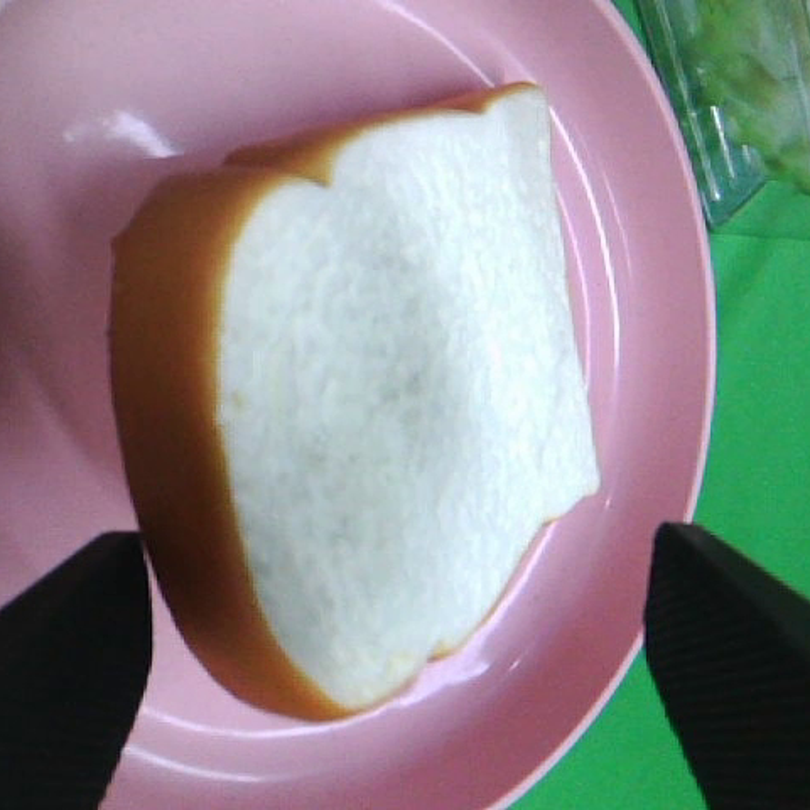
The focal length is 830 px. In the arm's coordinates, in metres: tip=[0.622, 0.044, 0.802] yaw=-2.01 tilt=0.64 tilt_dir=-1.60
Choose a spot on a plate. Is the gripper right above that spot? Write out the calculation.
Plate: at (41, 117)
Where the gripper would land: (215, 486)
Gap right in the picture ~ -0.033 m
Gap up in the picture ~ 0.071 m
Picture right, in the arm's axes = (cos(yaw), sin(yaw)) = (cos(-2.01), sin(-2.01)) = (-0.425, -0.905)
Picture up, in the arm's axes = (-sin(yaw), cos(yaw)) = (0.905, -0.425)
Move = gap right * picture right + gap up * picture up = -0.033 * (-0.425, -0.905) + 0.071 * (0.905, -0.425) = (0.078, 0.000) m
New position = tip + move = (0.622, 0.044) + (0.078, 0.000) = (0.700, 0.044) m
Length of the move = sqrt(0.078**2 + 0.000**2) = 0.078 m
Lined up (within 0.02 m)? 0.078 >= 0.02, so no
